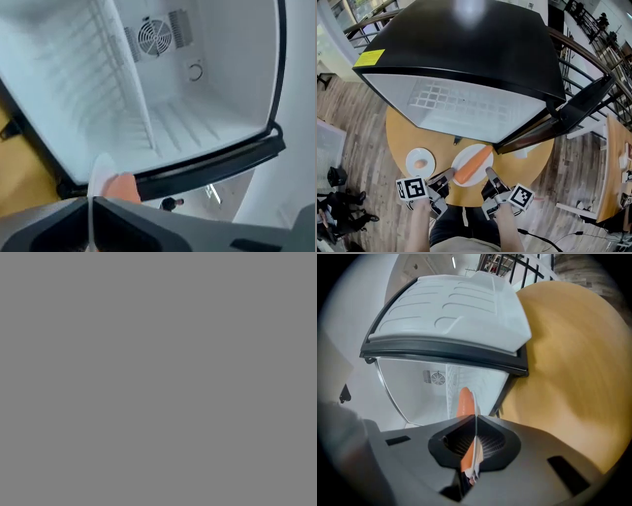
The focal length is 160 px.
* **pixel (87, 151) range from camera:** 34.0 cm
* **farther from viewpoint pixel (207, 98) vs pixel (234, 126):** pixel (207, 98)
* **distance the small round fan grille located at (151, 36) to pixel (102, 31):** 11.2 cm
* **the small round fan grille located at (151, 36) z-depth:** 34.4 cm
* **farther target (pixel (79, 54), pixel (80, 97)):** pixel (80, 97)
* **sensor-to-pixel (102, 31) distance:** 30.7 cm
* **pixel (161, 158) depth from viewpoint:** 30.9 cm
